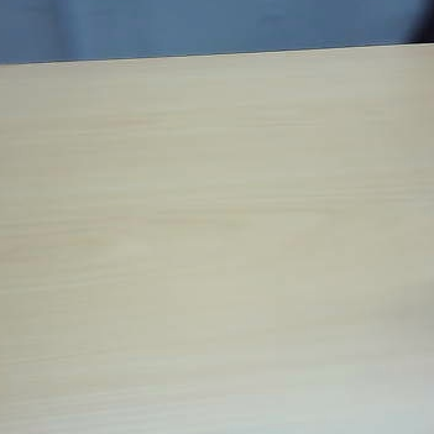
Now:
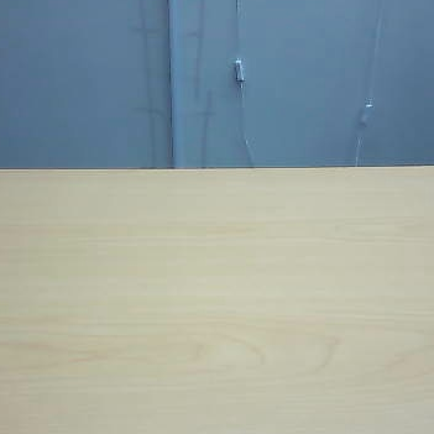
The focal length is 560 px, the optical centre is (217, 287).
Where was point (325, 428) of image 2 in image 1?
[236, 308]
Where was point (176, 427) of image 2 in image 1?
[82, 324]
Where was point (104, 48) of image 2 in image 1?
out of view
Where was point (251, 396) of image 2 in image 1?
[160, 286]
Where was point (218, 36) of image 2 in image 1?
out of view
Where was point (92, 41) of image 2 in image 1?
out of view
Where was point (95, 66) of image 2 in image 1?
out of view
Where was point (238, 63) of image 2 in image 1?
out of view
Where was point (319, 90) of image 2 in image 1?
out of view
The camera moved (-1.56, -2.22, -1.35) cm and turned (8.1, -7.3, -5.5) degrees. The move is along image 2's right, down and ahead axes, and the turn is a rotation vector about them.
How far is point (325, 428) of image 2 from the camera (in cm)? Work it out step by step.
In image 1: (236, 308)
Lens distortion: small
With the camera's turn undone = (236, 308) rotated by (-8.1, 7.3, 5.5) degrees = (303, 394)
Parallax in y = 394 − 428 = -34 px
Pixels from centre = 394 − 287 = 107 px
Depth = (focal length × move down − pixels from centre × move ahead) / parallax = (560 × (-2.22) − 107 × (-1.35)) / (-34) = (-1243.2 − (-144.45)) / (-34) = -1098.75 / (-34) = 32.3 cm
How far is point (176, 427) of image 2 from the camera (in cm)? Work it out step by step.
In image 1: (82, 324)
Lens distortion: small
With the camera's turn undone = (82, 324) rotated by (-8.1, 7.3, 5.5) degrees = (147, 393)
Parallax in y = 393 − 427 = -34 px
Pixels from centre = 393 − 287 = 106 px
Depth = (focal length × move down − pixels from centre × move ahead) / parallax = (560 × (-2.22) − 106 × (-1.35)) / (-34) = (-1243.2 − (-143.1)) / (-34) = -1100.1 / (-34) = 32.4 cm
